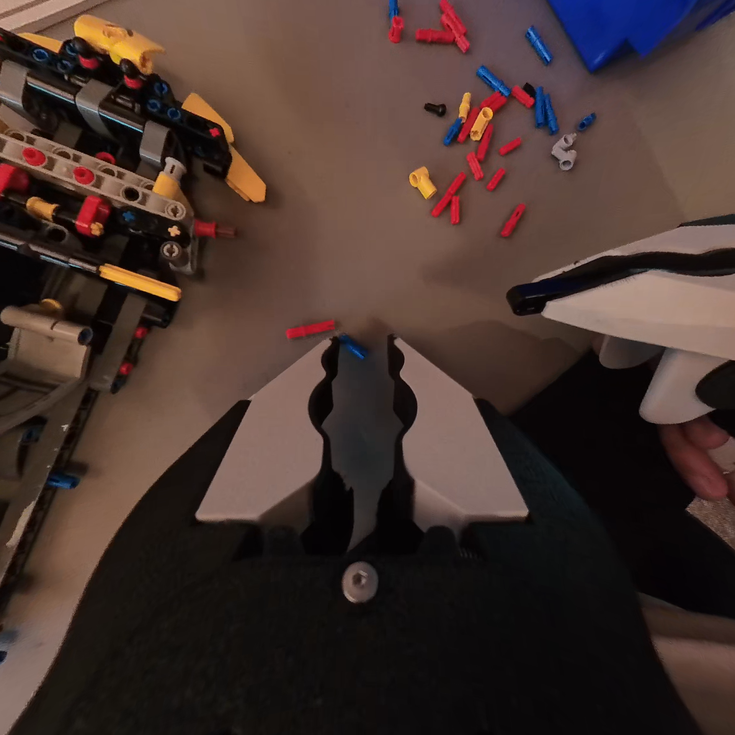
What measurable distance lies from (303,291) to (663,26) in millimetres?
245

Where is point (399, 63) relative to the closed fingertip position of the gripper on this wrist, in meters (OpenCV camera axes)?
(0.019, -0.161, 0.025)

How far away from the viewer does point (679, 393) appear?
0.106m

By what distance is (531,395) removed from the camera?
179mm

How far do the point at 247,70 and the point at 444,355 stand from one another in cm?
17.9

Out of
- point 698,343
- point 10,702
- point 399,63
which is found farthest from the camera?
point 399,63

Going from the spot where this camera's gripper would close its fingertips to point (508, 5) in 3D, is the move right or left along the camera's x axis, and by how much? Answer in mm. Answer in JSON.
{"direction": "right", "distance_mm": 91}

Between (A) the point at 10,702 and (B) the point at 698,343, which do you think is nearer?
(B) the point at 698,343

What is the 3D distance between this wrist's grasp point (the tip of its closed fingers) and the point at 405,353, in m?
0.039

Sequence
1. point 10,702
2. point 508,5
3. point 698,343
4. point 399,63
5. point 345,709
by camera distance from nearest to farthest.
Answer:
1. point 345,709
2. point 698,343
3. point 10,702
4. point 399,63
5. point 508,5

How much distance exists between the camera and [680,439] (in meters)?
0.151

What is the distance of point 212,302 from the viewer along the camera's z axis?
0.478ft

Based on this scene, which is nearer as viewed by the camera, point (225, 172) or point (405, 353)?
point (405, 353)

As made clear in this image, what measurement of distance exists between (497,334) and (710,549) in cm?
22.5

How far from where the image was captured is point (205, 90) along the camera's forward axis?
0.153 meters

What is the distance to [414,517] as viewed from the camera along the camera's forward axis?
7.5 cm

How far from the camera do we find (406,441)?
8.0cm

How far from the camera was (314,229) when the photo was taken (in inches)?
6.27

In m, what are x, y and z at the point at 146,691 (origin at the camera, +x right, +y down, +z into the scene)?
(-0.028, 0.041, 0.039)

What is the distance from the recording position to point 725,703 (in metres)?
0.132

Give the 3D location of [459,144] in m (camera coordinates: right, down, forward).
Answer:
(0.055, -0.132, 0.183)

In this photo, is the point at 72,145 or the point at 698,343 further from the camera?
the point at 72,145

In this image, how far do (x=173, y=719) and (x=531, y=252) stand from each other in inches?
8.84

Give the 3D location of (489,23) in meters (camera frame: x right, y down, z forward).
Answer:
(0.077, -0.216, 0.194)

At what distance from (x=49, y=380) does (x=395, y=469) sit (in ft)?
0.422

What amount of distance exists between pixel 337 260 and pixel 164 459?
0.124 meters

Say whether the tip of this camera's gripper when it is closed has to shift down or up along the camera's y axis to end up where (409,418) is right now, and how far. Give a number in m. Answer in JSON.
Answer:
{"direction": "down", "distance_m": 0.031}
